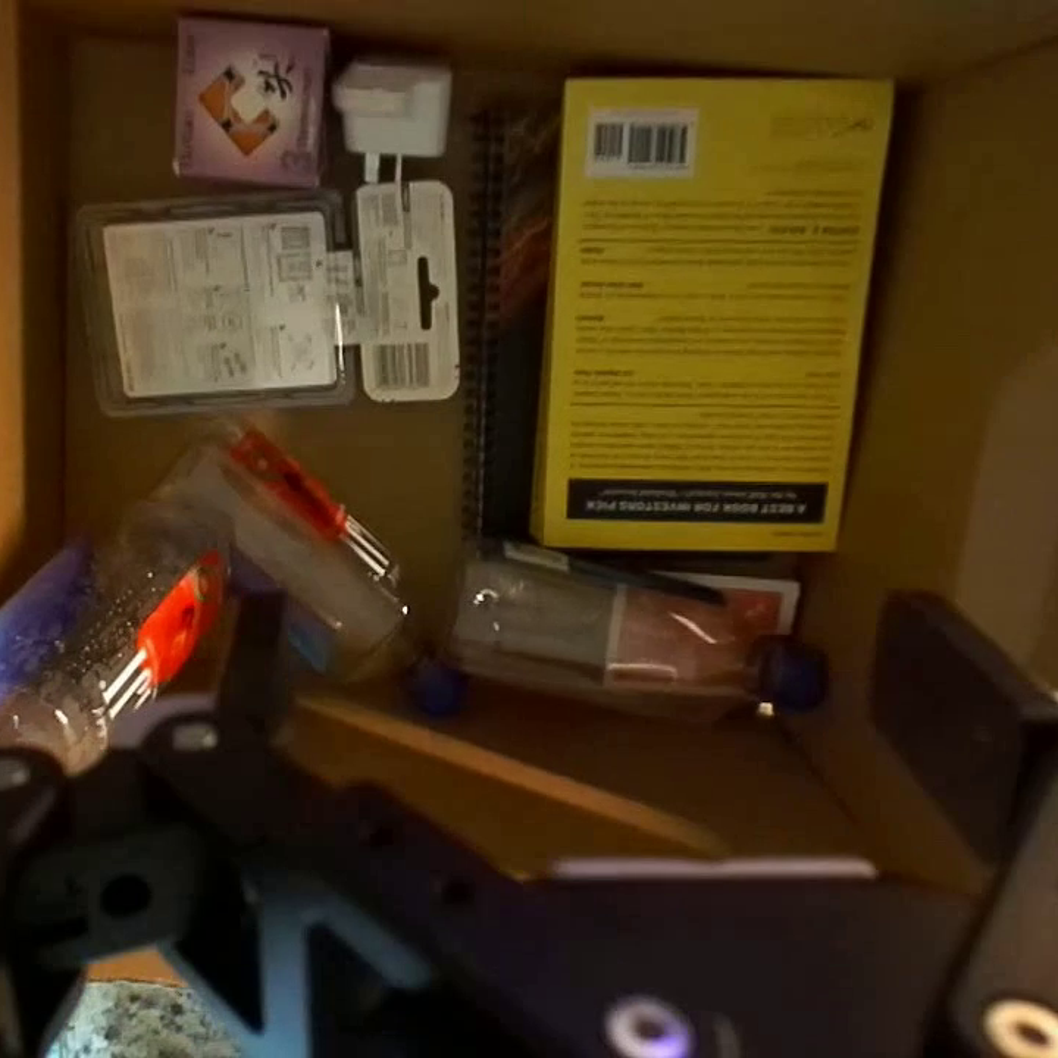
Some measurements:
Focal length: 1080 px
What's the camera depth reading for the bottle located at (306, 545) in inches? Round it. 20
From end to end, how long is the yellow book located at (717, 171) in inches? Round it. 8
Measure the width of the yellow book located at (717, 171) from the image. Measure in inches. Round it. 5
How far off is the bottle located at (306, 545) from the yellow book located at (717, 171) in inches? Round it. 10
